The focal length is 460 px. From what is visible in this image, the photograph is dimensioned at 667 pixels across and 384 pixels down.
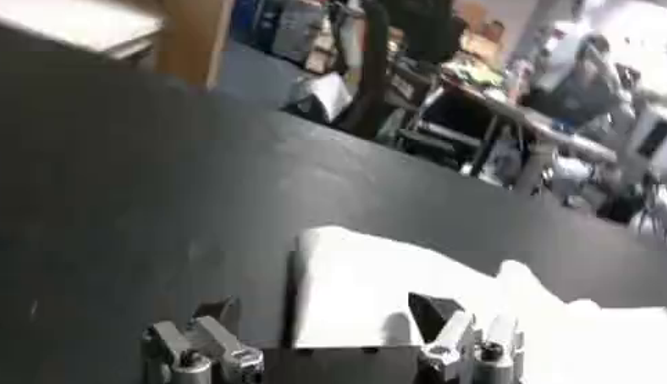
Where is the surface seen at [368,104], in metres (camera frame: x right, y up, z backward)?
(0.124, 0.314, -1.660)

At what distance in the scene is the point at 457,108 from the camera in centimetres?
419.2

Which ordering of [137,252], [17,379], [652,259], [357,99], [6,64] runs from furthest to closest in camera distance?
[357,99] > [652,259] > [6,64] > [137,252] > [17,379]

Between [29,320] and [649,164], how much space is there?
228.7cm

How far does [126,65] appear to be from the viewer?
1.761 ft

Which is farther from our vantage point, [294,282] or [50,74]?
[50,74]

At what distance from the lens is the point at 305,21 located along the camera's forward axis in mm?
6271

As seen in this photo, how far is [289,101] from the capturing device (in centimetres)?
412.3

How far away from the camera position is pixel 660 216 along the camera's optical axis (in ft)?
5.348

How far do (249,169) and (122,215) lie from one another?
0.469 feet

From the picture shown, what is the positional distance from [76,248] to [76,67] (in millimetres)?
321

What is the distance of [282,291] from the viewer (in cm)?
26.1

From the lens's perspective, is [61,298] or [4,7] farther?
[4,7]

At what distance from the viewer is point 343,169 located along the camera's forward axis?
0.482 metres

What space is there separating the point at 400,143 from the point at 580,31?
192.2 centimetres

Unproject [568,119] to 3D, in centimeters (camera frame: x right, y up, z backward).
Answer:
(94.8, 29.2, -190.8)

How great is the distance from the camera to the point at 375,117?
5.423ft

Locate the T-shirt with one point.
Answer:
(586, 344)
